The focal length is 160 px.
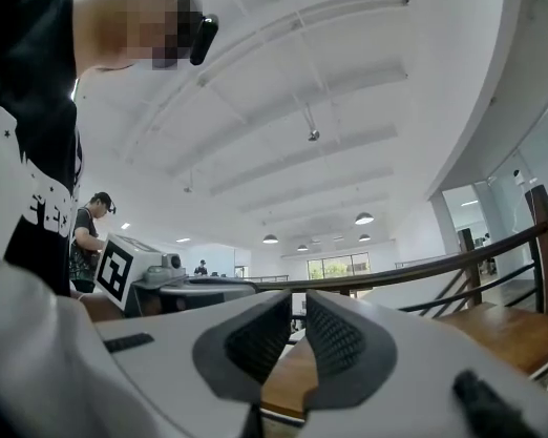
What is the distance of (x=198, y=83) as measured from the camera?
1.851 meters

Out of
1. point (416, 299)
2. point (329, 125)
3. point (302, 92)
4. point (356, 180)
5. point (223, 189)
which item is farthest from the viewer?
point (223, 189)

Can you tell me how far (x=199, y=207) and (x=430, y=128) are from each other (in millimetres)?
6258

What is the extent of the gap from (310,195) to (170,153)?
430.4 centimetres

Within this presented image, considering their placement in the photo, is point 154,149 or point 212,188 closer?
point 154,149

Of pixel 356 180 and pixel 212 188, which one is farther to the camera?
pixel 212 188

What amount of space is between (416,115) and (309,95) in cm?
185.8

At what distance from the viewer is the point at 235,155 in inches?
149.73

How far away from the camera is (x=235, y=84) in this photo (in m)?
2.059

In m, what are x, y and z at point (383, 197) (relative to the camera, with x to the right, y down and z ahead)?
(4.070, -0.786, 5.035)

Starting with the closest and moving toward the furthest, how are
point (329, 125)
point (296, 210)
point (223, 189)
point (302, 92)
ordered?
point (302, 92)
point (329, 125)
point (223, 189)
point (296, 210)

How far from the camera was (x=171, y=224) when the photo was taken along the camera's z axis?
4579mm

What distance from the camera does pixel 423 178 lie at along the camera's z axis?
2.155 metres

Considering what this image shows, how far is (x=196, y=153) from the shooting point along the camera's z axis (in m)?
3.589

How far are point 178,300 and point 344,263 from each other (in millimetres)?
7139

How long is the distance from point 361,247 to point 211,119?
689.6 centimetres

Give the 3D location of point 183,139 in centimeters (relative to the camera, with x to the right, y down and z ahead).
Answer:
(-202.7, -171.2, 308.7)

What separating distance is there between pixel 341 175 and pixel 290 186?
1666mm

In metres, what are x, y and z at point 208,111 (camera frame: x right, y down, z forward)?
(-1.253, -1.934, 2.524)

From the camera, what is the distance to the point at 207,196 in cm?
538.7

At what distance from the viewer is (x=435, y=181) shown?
1.812 meters

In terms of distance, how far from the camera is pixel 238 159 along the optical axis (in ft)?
12.912
